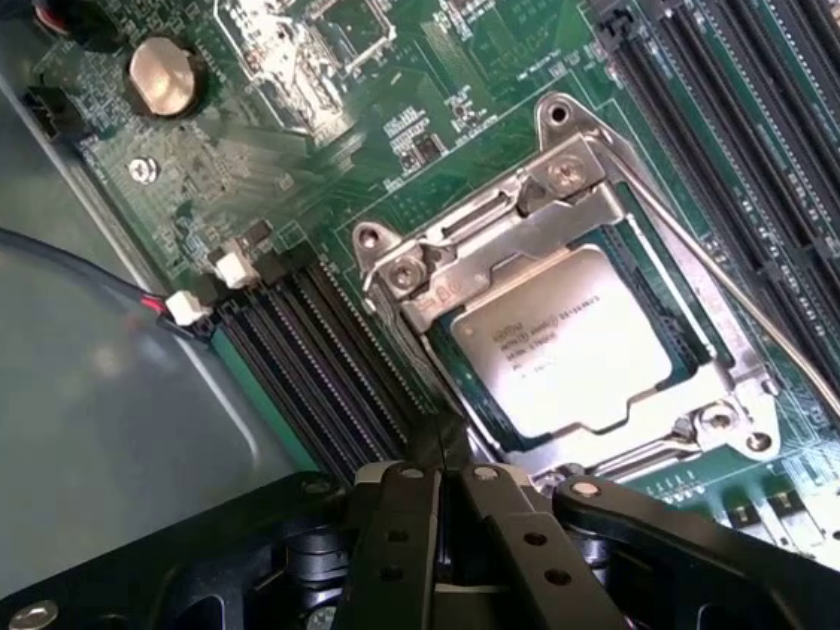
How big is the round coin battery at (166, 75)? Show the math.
Physical size ≈ 2.1 cm
Endpoints: (166, 36), (166, 117)
Size in the image = 117 − 36 = 81 px
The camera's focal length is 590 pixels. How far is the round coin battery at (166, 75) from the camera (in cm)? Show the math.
Distance from the camera = focal length × physical size / size in the image = 590 × 2.1 / 81 = 15.3 cm
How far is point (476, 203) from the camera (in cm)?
14.3
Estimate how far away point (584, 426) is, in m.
0.149
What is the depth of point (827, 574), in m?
0.077
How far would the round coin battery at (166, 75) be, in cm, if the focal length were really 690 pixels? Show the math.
Distance from the camera = focal length × physical size / size in the image = 690 × 2.1 / 81 = 17.9 cm
